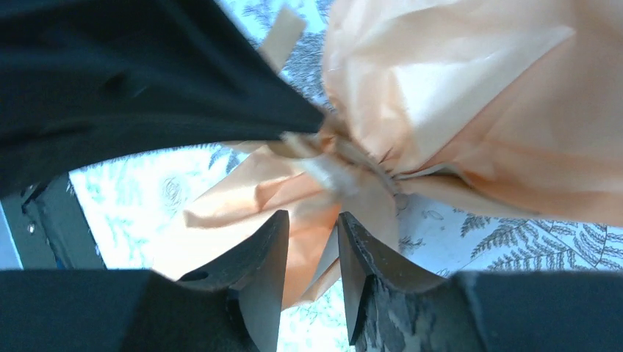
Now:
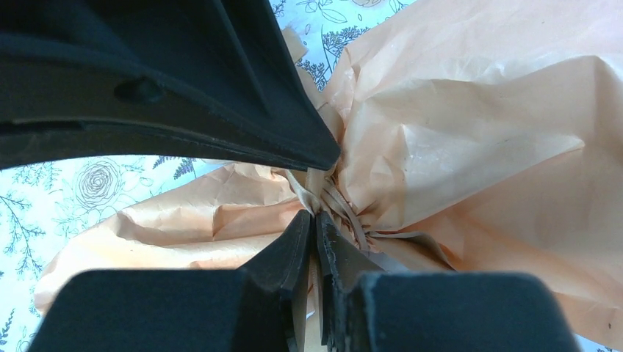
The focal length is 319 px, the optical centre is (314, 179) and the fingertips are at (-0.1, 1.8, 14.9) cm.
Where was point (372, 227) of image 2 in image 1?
[395, 170]
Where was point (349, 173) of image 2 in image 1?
[359, 127]
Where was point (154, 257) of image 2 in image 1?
[220, 235]
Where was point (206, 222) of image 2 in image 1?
[249, 201]
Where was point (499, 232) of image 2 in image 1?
[521, 145]
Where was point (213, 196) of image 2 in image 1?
[249, 178]
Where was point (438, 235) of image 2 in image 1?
[463, 163]
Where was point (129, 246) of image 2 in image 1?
[199, 232]
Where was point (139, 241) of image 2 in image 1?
[203, 227]
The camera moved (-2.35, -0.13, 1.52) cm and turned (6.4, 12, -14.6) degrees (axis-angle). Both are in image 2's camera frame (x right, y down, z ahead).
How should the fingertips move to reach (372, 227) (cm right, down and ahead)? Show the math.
Match in image 1: (395, 170)
Lens distortion: small
Corrected for the turn = (395, 170) rotated by (-6.4, -12, 14.6) degrees = (323, 217)
Shift in x = 323 − 372 = -49 px
Pixels from centre = 323 − 314 = 9 px
Depth = (focal length × move right − pixels from centre × move ahead) ÷ shift = (319 × (-2.35) − 9 × 1.52) ÷ (-49) = (-749.65 − 13.68) ÷ (-49) = -763.33 ÷ (-49) = 15.6 cm
Right of the camera = (x − centre x) × depth ÷ focal length = (372 − 314) × 15.6 ÷ 319 = 2.8 cm
Down from the camera = (y − centre y) × depth ÷ focal length = (227 − 179) × 15.6 ÷ 319 = 2.3 cm
From the fingertips = (right, down, depth) − fingertips = (2.8, 2.3, 15.6) − (-0.1, 1.8, 14.9) = (2.9, 0.5, 0.7) cm
If I closed now, would that point be between the fingertips? maybe
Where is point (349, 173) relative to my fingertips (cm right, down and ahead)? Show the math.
Match in image 1: (359, 127)
Lens distortion: small
Corrected for the turn = (359, 127) rotated by (-6.4, -12, 14.6) degrees = (299, 167)
Shift in x = 299 − 349 = -50 px
Pixels from centre = 299 − 314 = -15 px
Depth = (focal length × move right − pixels from centre × move ahead) ÷ shift = (319 × (-2.35) − (-15) × 1.52) ÷ (-50) = (-749.65 − (-22.8)) ÷ (-50) = -726.85 ÷ (-50) = 14.5 cm
Right of the camera = (x − centre x) × depth ÷ focal length = (349 − 314) × 14.5 ÷ 319 = 1.6 cm
Down from the camera = (y − centre y) × depth ÷ focal length = (173 − 179) × 14.5 ÷ 319 = -0.3 cm
From the fingertips = (right, down, depth) − fingertips = (1.6, -0.3, 14.5) − (-0.1, 1.8, 14.9) = (1.7, -2.1, -0.4) cm
If I closed now, would that point be between the fingertips? maybe
